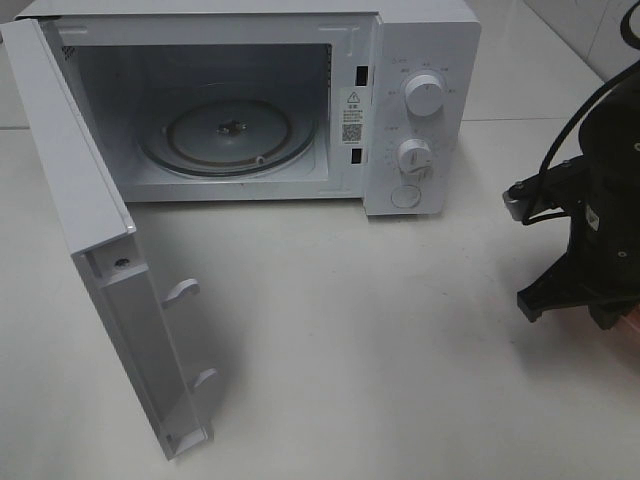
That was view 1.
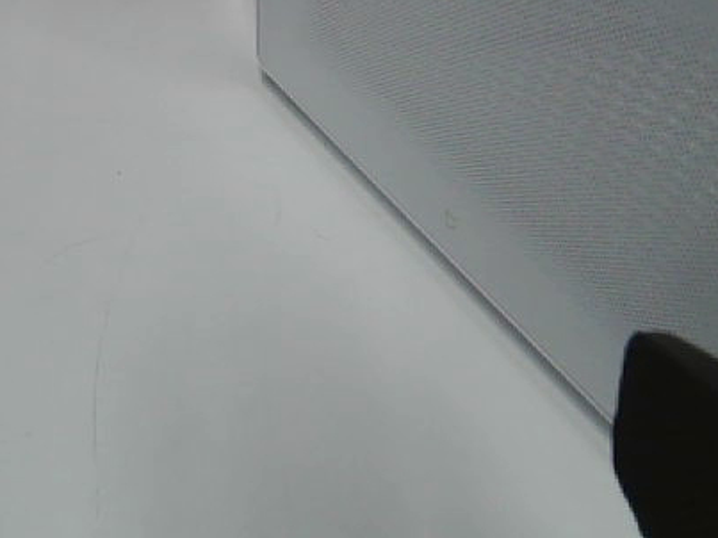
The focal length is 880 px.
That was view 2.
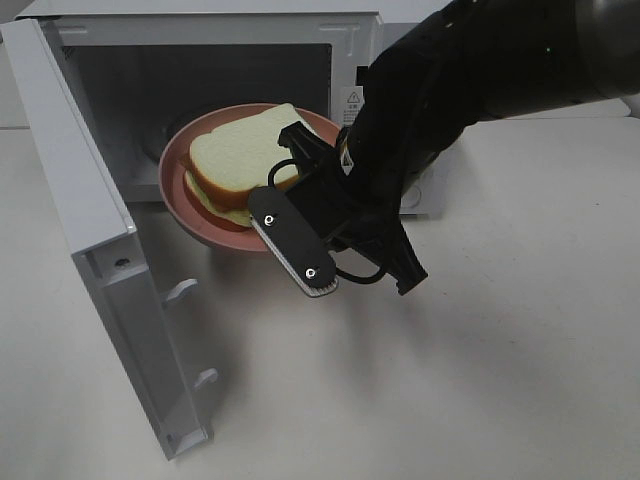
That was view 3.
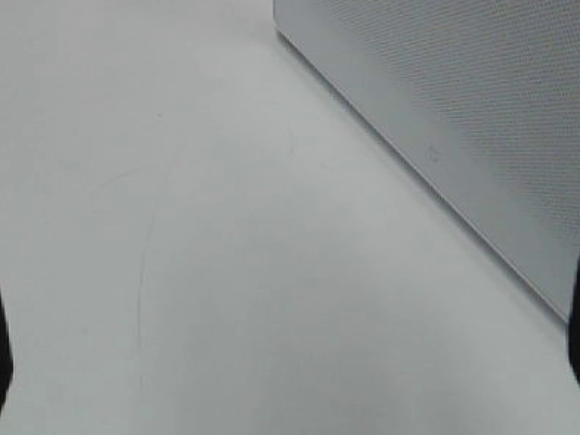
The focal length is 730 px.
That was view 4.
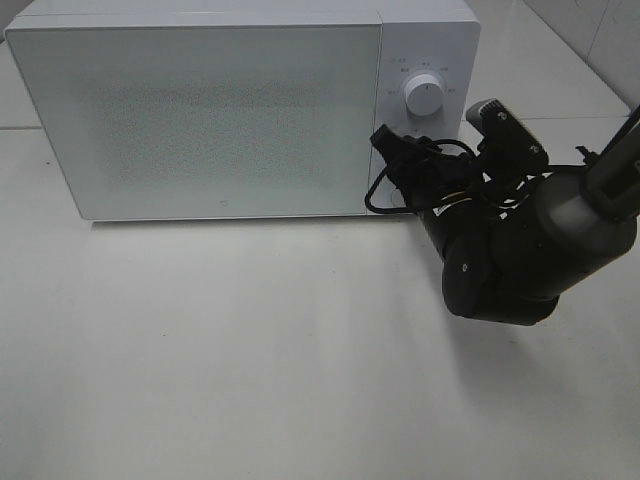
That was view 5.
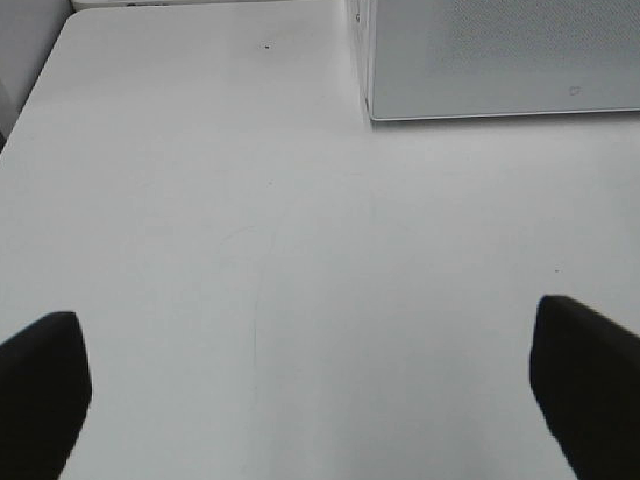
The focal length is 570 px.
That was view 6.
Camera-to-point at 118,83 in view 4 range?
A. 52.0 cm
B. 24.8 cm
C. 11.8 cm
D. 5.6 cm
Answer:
A
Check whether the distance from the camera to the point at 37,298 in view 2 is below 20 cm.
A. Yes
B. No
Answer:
B
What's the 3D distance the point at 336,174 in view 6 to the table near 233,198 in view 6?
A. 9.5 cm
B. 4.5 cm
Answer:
A
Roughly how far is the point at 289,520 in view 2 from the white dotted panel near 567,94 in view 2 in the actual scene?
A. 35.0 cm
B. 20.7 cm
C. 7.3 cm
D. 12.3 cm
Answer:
B
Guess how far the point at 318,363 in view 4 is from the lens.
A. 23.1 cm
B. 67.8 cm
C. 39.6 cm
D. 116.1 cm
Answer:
C
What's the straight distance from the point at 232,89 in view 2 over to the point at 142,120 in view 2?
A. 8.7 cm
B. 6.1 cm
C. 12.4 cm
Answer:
B
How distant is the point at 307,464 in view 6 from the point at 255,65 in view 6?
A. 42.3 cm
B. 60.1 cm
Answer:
A
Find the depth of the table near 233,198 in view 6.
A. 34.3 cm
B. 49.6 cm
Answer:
B
